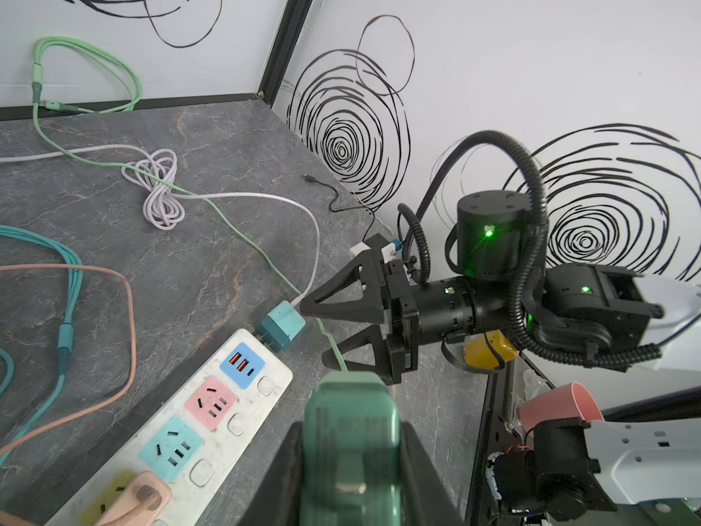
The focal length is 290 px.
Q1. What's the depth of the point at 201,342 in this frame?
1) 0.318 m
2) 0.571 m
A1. 1) 0.318 m

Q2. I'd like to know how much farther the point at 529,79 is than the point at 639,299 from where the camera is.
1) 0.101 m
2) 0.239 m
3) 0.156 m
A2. 2) 0.239 m

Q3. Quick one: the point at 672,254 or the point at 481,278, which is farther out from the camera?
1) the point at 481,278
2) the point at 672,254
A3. 2) the point at 672,254

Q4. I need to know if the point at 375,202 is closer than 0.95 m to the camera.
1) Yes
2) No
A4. 1) Yes

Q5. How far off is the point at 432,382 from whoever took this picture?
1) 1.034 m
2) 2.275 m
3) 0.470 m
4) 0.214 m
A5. 3) 0.470 m

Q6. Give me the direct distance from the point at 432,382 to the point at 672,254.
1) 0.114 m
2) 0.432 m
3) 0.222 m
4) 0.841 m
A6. 2) 0.432 m

